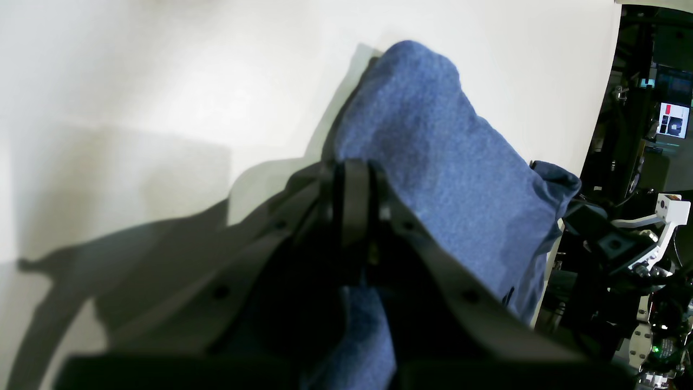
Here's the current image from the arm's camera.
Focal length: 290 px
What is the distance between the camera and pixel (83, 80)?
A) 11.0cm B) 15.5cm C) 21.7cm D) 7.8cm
D
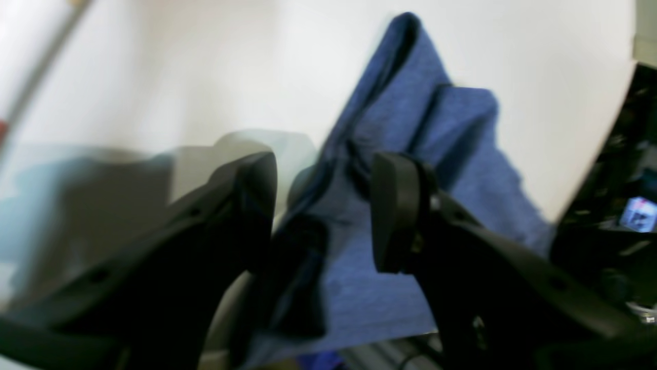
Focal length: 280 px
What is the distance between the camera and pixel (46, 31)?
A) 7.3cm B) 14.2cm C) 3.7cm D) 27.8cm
A
